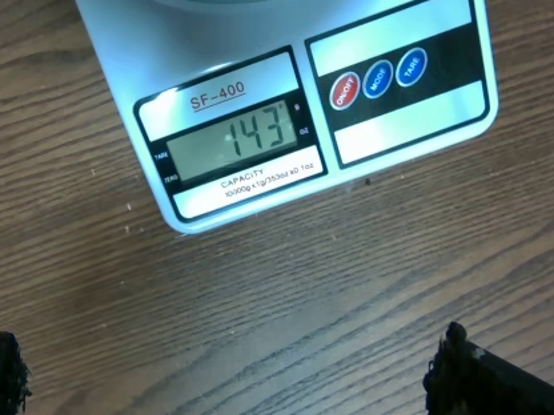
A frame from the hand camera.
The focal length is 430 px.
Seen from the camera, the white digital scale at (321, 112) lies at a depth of 18 cm.
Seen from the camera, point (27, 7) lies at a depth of 18 cm.
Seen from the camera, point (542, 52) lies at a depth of 21 cm.
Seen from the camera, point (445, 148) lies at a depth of 21 cm.
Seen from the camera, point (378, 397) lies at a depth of 23 cm.
